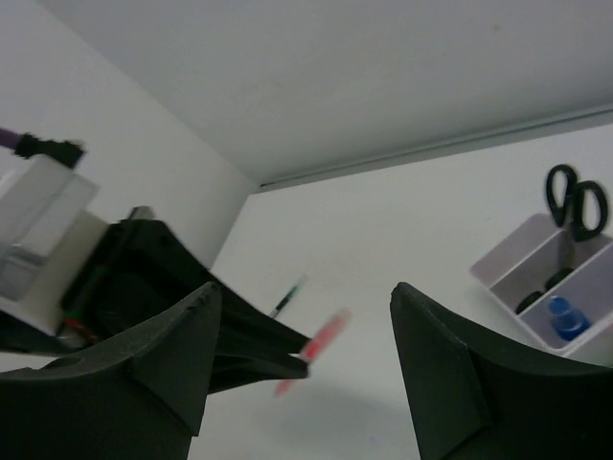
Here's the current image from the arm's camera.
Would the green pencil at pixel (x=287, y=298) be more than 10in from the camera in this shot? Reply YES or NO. YES
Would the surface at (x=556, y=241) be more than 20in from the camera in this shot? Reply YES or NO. NO
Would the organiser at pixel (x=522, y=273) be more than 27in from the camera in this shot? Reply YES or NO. NO
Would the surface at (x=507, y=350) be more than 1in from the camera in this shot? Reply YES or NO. YES
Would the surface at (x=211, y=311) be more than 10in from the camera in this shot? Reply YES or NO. NO
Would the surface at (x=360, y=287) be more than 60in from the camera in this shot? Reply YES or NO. NO
